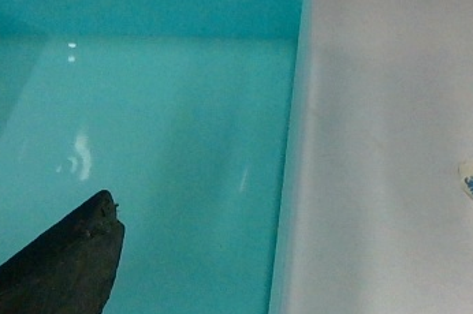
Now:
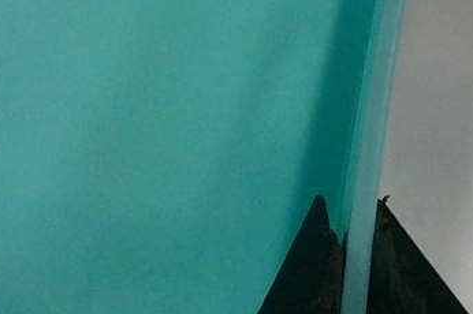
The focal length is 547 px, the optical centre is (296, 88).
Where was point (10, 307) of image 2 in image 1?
hidden
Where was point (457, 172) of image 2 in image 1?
[399, 108]
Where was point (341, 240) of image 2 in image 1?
on the gripper
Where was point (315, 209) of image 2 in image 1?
on the gripper
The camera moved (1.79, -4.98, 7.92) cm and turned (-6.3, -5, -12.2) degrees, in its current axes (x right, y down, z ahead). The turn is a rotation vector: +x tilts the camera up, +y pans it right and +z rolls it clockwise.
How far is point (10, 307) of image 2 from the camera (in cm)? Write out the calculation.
Match in image 1: hidden, so can't triangulate
Estimated depth ≈ 19.3 cm
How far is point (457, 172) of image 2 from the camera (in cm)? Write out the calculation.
Match in image 1: (399, 108)
Lens distortion: small
Corrected for the turn = (399, 108) rotated by (6.3, 5, 12.2) degrees = (449, 75)
Parallax in y = 75 - 172 = -97 px
Pixels from centre = 75 - 88 = -13 px
Depth = (focal length * move down - pixels from centre * move ahead) / parallax = (547 * (-4.98) - (-13) * 7.92) / (-97) = (-2724.06 - (-102.96)) / (-97) = -2621.1 / (-97) = 27.0 cm
